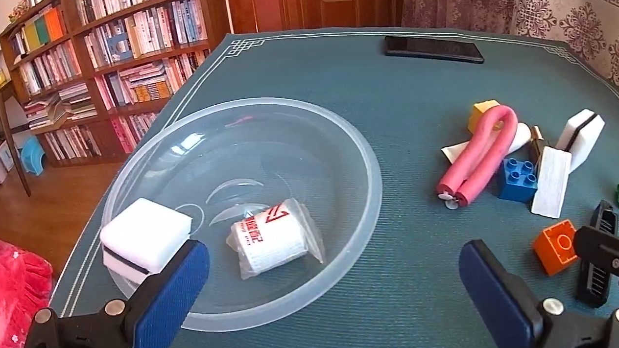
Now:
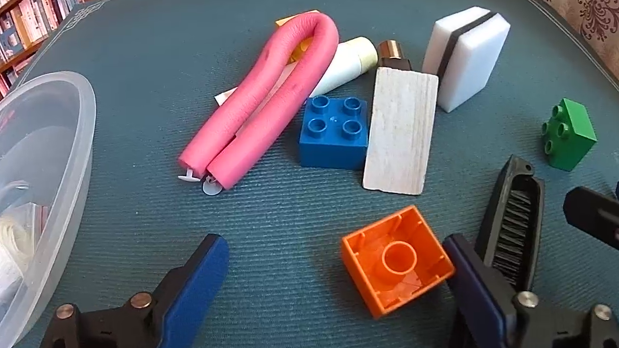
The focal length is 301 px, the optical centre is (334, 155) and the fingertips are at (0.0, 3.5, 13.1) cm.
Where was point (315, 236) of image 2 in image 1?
[512, 235]
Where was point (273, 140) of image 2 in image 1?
[488, 181]
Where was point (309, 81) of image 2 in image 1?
[506, 148]
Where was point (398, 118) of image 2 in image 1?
[552, 175]
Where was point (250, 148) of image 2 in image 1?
[480, 183]
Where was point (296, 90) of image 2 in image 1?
[500, 153]
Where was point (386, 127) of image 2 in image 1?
[545, 180]
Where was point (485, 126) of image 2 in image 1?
[585, 183]
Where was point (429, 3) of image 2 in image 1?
[546, 93]
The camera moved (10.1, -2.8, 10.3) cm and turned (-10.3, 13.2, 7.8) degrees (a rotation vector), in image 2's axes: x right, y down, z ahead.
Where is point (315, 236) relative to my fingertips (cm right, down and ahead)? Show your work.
In image 1: (512, 235)
Lens distortion: too large to triangulate
Depth ≈ 12.7 cm
Right of the camera = (x - centre x) × depth / focal length = (315 - 334) × 12.7 / 301 = -0.8 cm
Down from the camera = (y - centre y) × depth / focal length = (236 - 155) × 12.7 / 301 = 3.4 cm
Offset = (right, down, depth) - fingertips = (-0.8, 3.4, 12.7) - (0.0, 3.5, 13.1) = (-0.8, -0.1, -0.4) cm
If I closed now, would that point be between the fingertips? yes
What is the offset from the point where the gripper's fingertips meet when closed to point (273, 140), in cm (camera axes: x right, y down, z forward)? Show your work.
In image 1: (488, 181)
Lens distortion: too large to triangulate
Depth ≈ 14.5 cm
Right of the camera = (x - centre x) × depth / focal length = (273 - 334) × 14.5 / 301 = -2.9 cm
Down from the camera = (y - centre y) × depth / focal length = (140 - 155) × 14.5 / 301 = -0.7 cm
Offset = (right, down, depth) - fingertips = (-2.9, -0.7, 14.5) - (0.0, 3.5, 13.1) = (-2.9, -4.2, 1.4) cm
If I closed now, would that point be between the fingertips? no
